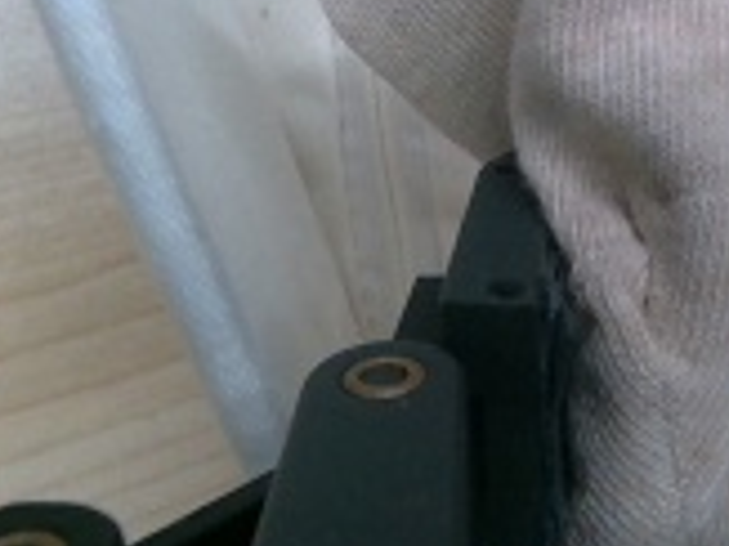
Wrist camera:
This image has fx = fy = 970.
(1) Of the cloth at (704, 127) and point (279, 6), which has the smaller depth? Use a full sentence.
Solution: Of the cloth at (704, 127) and point (279, 6), the one in front from the camera's view is the cloth at (704, 127).
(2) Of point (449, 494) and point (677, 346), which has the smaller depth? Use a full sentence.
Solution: Of point (449, 494) and point (677, 346), the one in front from the camera's view is point (449, 494).
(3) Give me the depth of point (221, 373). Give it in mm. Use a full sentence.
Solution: In this image, the depth of point (221, 373) is roughly 70mm.
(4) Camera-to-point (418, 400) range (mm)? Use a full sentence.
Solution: The photo places point (418, 400) at a depth of 74mm.
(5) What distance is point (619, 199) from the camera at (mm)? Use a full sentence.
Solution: Looking through the camera, point (619, 199) is about 88mm away.
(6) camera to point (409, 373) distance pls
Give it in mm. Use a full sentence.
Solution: Point (409, 373) has a depth from the camera of 79mm.
